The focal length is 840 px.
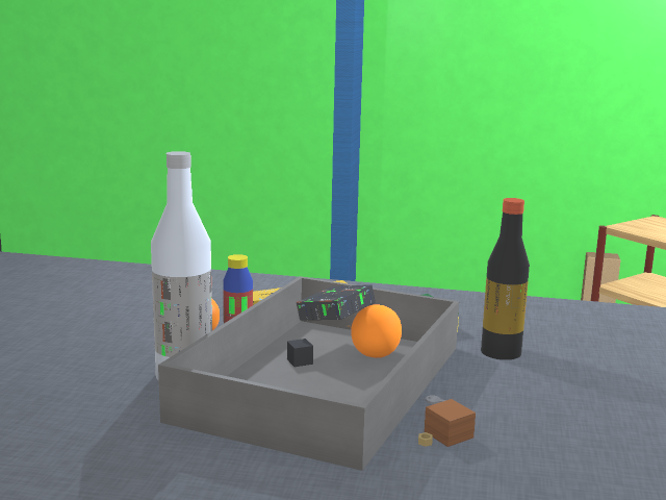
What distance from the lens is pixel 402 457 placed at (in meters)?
0.94

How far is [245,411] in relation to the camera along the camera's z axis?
0.96 metres

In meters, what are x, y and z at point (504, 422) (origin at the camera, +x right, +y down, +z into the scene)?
(0.211, 0.212, 1.026)

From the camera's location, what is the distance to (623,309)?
1429mm

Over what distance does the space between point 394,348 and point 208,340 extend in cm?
27.1

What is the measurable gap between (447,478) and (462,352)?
0.35 m

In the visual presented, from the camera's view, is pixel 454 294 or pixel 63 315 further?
pixel 454 294

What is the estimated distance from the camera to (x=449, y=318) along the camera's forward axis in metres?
1.18

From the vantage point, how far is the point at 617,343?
128.1 cm

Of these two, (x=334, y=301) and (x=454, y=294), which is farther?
(x=454, y=294)

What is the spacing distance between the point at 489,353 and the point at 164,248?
0.49 meters

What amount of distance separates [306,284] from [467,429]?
1.392 feet

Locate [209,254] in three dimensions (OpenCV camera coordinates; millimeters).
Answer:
(-159, 6, 1093)

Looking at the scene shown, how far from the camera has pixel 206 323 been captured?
110.6cm

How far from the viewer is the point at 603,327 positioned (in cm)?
134.5

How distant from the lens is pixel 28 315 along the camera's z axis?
1.35 m

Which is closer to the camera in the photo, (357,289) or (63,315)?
(357,289)
